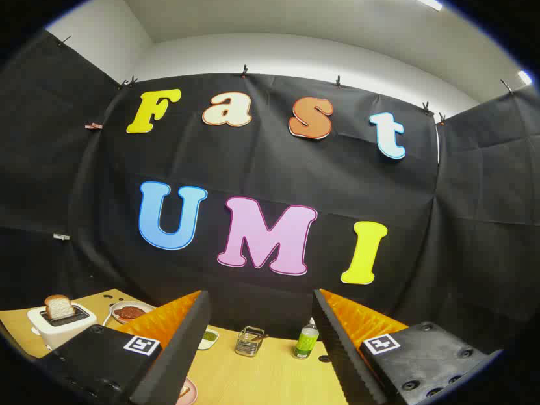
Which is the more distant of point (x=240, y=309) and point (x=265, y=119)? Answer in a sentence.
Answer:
It would be point (x=265, y=119).
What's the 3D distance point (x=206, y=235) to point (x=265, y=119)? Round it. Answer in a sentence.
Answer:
It comes to 59 cm.
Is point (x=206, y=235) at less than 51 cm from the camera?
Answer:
No
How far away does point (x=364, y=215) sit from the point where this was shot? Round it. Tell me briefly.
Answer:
Depth: 77 cm.
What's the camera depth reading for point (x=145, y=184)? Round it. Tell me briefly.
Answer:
82 cm.
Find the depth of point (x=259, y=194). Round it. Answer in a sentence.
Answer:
That's 80 cm.
